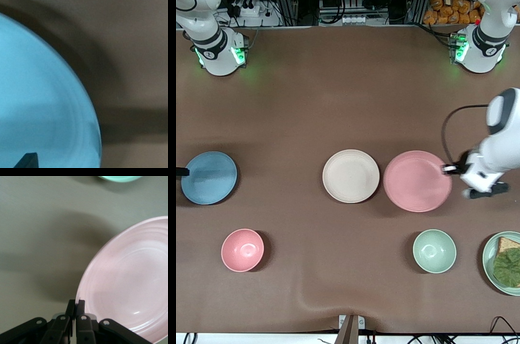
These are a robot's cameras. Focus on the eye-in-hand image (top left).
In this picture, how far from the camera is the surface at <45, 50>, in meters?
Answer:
Approximately 0.160 m.
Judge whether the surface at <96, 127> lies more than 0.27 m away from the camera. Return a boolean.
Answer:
False
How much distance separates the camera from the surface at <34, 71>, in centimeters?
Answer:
Maybe 17.5 cm.
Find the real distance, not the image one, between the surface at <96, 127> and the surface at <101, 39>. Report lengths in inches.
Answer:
Close to 2.5 in.
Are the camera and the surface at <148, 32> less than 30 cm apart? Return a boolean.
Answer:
True
